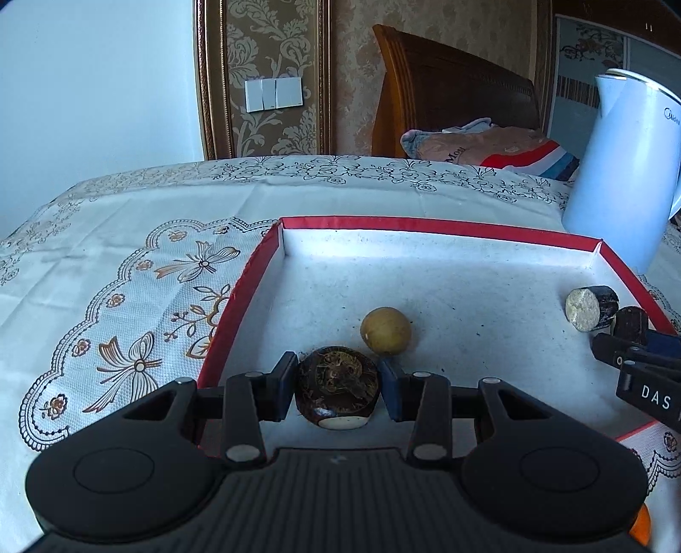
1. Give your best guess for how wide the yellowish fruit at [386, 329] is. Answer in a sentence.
The width across the yellowish fruit at [386, 329] works out to 1.2 inches.
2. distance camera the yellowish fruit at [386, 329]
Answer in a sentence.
The camera depth at the yellowish fruit at [386, 329] is 6.8 inches.
